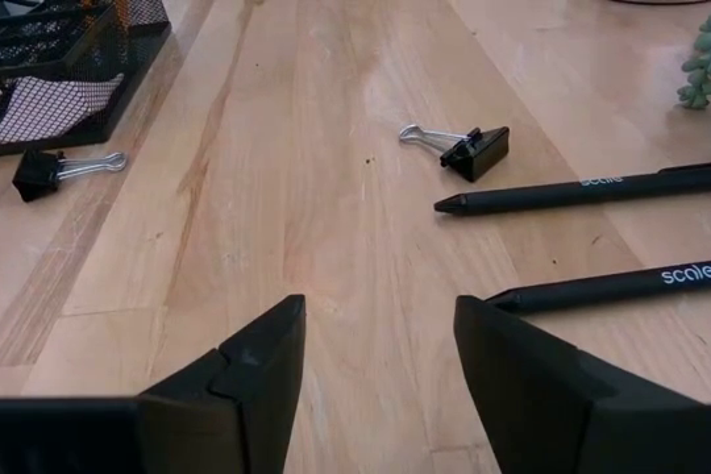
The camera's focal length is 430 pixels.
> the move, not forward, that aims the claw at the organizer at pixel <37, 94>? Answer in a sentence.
8.5 in to the left and 1.9 in up should do it.
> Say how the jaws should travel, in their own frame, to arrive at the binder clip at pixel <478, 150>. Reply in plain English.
Estimate: 2.2 in to the right, 1.0 in up and 4.3 in forward.
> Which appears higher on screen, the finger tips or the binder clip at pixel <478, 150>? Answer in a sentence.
In the picture, the binder clip at pixel <478, 150> appears higher than the finger tips.
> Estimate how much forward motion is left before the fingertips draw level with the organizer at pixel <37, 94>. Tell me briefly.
Looks like 8.2 in.
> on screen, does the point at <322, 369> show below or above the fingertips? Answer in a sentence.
The point at <322, 369> appears below the fingertips in the photo.
